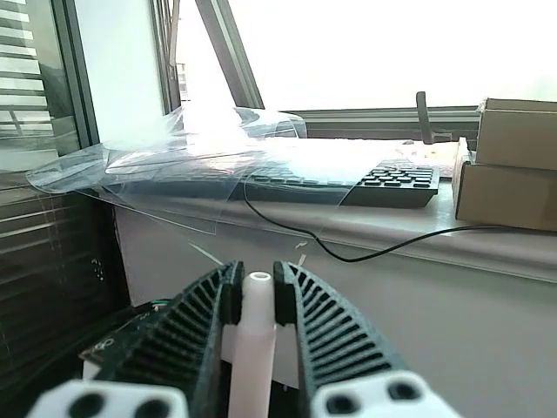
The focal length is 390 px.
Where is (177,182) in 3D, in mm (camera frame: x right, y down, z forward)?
(-141, -34, 502)

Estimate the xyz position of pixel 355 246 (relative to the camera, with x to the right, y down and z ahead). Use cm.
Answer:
(6.8, 3.8, 39.3)

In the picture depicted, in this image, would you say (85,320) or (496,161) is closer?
(496,161)

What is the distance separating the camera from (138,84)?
2.231ft

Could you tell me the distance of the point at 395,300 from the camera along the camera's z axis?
0.411 meters

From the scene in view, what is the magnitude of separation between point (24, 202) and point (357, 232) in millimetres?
505

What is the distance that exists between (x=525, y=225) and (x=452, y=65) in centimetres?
48.4

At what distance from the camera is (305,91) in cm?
88.3

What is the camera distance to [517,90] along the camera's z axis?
666 millimetres

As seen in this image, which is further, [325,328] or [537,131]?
[537,131]

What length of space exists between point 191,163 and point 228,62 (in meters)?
0.446

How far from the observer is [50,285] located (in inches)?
24.99

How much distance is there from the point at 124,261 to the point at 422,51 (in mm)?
664

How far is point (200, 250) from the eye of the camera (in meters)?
0.577

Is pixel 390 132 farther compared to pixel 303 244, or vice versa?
pixel 390 132

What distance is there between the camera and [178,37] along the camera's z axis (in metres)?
0.717

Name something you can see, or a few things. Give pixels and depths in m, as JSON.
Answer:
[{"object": "keyboard", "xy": [383, 183], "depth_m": 0.412}]

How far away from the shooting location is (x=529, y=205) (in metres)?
0.311
